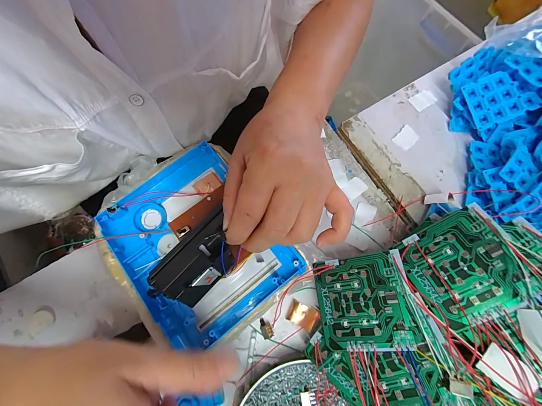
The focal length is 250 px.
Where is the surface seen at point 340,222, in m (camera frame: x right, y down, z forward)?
(0.053, 0.015, 0.189)

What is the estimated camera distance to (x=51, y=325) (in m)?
0.25

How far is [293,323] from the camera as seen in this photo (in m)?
0.25

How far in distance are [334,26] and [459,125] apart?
0.584 ft

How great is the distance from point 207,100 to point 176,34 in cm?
6.9

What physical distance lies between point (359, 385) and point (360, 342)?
31 mm

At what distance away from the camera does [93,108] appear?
0.20 meters

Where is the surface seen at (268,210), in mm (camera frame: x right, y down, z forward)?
(-2, 5, 172)

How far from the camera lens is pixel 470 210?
0.643 feet

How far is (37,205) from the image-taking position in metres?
0.28

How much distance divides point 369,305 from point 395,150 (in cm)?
17.5

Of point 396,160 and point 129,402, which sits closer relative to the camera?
point 129,402

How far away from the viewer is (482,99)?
10.18 inches

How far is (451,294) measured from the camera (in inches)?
7.31

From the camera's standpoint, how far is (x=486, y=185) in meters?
0.24

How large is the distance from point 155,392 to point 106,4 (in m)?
0.24

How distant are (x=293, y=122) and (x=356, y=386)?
21.8 cm

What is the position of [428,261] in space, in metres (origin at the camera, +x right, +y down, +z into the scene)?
(0.125, 0.047, 0.198)

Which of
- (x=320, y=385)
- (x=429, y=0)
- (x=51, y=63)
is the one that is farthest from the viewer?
(x=429, y=0)

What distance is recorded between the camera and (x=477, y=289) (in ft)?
0.59

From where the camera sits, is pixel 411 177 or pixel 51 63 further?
pixel 411 177

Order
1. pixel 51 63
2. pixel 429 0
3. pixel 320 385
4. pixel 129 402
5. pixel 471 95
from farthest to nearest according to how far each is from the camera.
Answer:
pixel 429 0, pixel 471 95, pixel 320 385, pixel 51 63, pixel 129 402

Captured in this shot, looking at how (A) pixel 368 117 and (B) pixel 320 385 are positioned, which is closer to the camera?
(B) pixel 320 385
